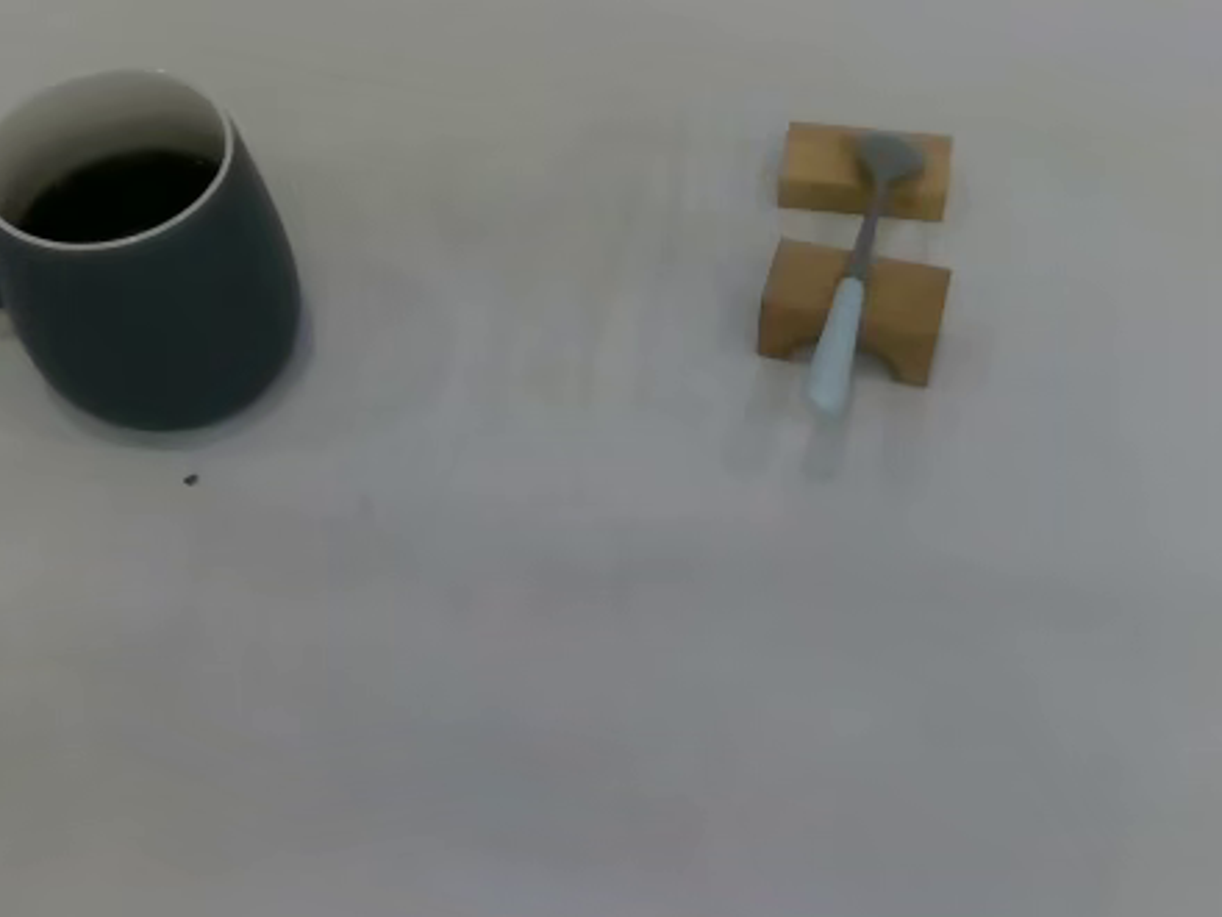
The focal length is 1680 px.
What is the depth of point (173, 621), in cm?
53.3
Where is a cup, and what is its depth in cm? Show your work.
Location: (145, 290)
Opposite edges: (11, 327), (263, 181)
Apparent size = sqrt((263 - 11)^2 + (327 - 181)^2) = 291 px
Actual size: about 9.4 cm
Depth = focal length * actual size / apparent size = 1680 * 9.4 / 291 = 54.3 cm
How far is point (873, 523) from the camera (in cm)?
55.7
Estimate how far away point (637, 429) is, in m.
0.574
